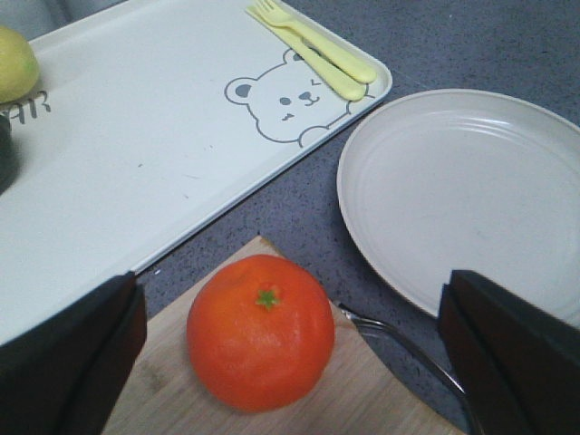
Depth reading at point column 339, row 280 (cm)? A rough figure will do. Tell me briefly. Approximately 28 centimetres.
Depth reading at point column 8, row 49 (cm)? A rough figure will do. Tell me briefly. Approximately 34 centimetres.
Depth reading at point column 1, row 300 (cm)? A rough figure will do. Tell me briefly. Approximately 27 centimetres.
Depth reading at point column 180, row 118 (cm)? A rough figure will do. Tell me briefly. Approximately 37 centimetres.
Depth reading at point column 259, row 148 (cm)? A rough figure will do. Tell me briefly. Approximately 34 centimetres.
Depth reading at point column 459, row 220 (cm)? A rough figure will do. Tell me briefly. Approximately 30 centimetres.
